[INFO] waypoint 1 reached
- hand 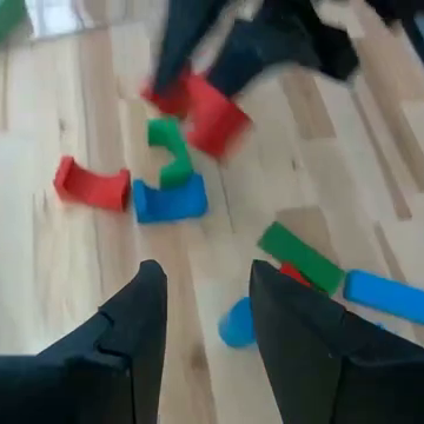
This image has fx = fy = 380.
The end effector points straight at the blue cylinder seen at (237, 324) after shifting 3.7 cm to the right and 11.6 cm down.
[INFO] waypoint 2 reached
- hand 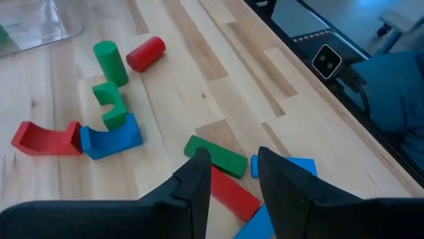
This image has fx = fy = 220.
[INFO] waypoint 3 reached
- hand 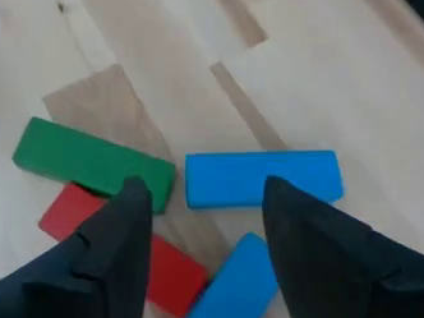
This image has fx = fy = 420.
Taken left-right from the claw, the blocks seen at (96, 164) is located 4.4 cm to the left.
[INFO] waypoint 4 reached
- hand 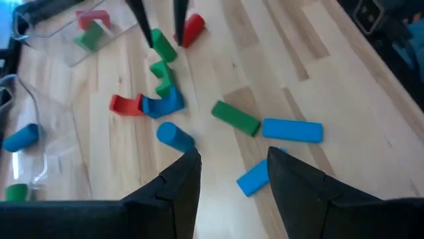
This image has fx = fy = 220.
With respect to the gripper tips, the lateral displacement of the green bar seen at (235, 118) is 2.0 cm to the right.
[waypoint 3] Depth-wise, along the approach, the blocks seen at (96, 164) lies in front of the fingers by 8.1 cm.
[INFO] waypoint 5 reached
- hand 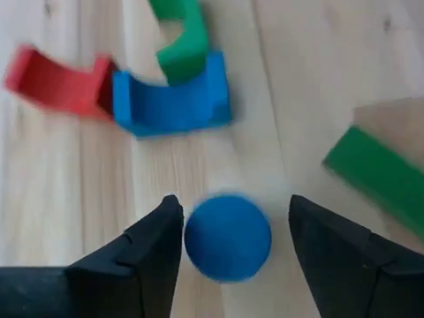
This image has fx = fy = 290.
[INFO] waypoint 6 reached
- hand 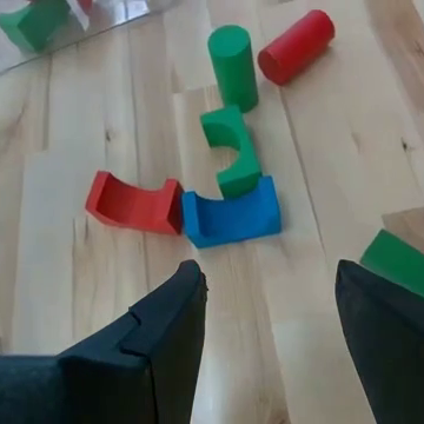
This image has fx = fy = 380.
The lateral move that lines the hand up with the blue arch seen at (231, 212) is 1.4 cm to the left.
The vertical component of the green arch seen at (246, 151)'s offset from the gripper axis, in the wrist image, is 0.8 cm up.
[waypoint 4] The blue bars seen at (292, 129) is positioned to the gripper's right.
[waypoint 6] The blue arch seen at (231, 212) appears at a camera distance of 26.1 cm.
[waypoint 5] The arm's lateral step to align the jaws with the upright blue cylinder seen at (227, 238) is 0.4 cm to the left.
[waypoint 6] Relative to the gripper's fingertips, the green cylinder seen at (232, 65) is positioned 1.3 cm to the left, 6.3 cm up and 18.4 cm forward.
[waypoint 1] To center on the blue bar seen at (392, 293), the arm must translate right.
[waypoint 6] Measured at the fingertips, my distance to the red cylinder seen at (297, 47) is 24.3 cm.
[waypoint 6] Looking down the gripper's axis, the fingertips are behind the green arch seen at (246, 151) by 16.1 cm.
